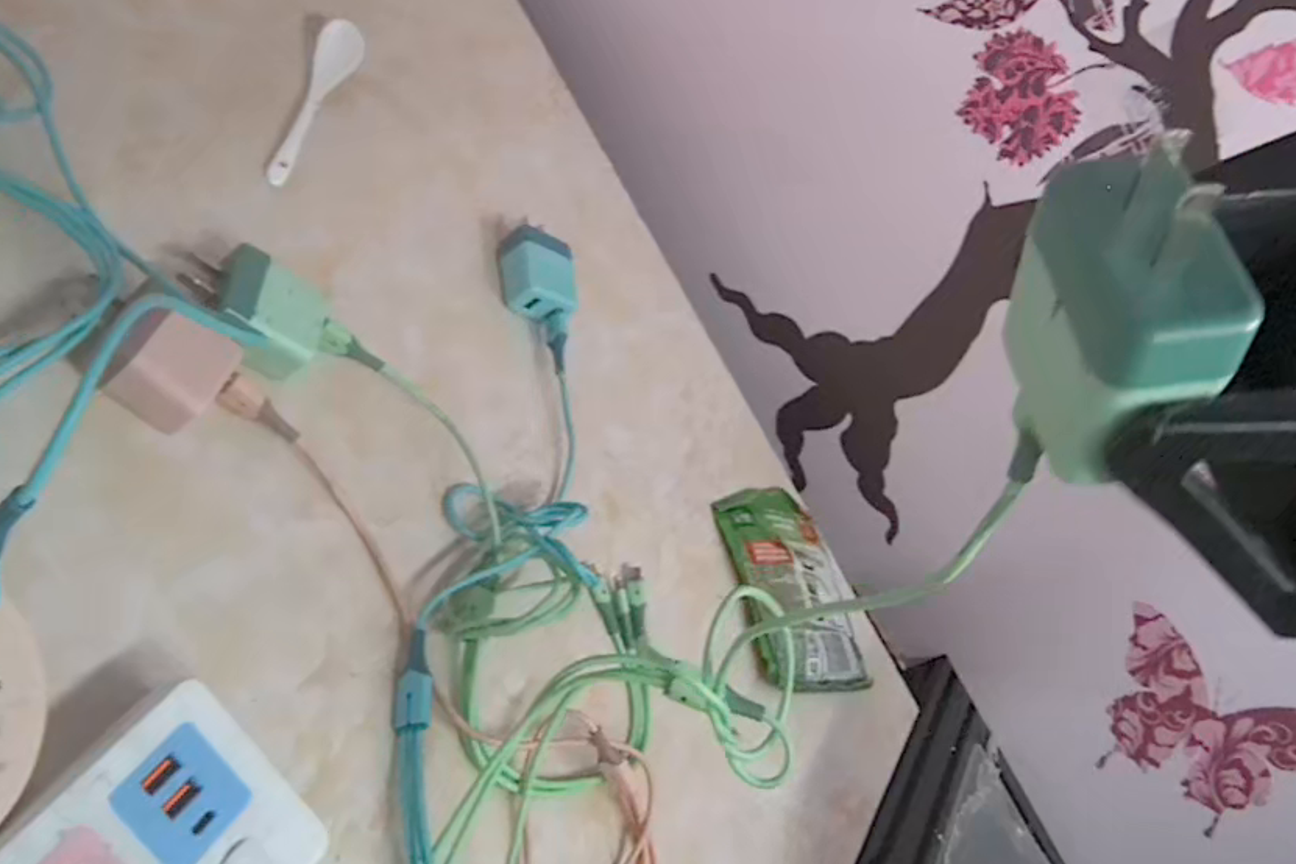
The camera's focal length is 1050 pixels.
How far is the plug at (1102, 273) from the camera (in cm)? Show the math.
True span: about 4.3 cm
Opposite edges: (1060, 169), (1158, 407)
Span in pixels = sqrt((1158 - 1060)^2 + (407 - 169)^2) = 257 px
Depth = focal length * true span / span in pixels = 1050 * 4.3 / 257 = 17.6 cm
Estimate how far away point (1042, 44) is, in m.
0.72
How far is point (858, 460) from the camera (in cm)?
85.9
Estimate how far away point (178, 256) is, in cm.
46.3
